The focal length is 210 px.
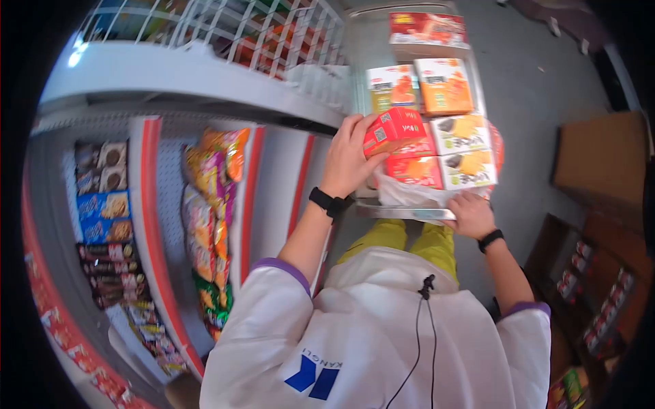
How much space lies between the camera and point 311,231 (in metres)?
0.336

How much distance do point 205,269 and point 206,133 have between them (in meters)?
0.453

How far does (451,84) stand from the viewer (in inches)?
15.44

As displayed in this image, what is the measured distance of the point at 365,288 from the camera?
12.57 inches

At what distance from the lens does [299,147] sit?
34.02 inches

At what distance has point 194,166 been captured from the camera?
18.32 inches

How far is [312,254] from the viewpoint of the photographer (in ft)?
1.120

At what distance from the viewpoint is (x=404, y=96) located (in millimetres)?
460

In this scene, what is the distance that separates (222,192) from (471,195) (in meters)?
0.630

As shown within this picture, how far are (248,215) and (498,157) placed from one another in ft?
2.477

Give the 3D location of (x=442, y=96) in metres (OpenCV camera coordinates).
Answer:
(0.241, -0.272, 0.407)

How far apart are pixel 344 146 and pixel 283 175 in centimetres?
62.6

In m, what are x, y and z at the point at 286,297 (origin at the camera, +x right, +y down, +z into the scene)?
(-0.077, 0.122, 0.265)

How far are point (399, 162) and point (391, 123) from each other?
288mm

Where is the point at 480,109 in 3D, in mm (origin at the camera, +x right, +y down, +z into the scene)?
(396, -285, 449)

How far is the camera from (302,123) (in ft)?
4.808

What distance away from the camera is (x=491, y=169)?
0.426 meters
